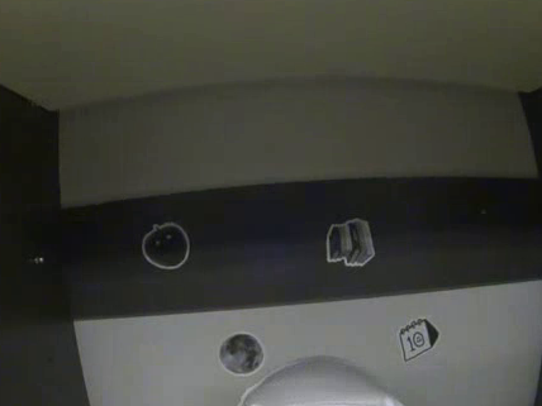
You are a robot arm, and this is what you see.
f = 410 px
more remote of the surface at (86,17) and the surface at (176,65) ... surface at (176,65)
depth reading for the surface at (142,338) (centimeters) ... 32.2
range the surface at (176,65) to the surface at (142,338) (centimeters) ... 26.8
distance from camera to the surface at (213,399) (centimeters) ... 31.5
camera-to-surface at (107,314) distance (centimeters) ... 32.3
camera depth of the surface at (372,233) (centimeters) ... 35.1
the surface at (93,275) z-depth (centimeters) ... 32.9
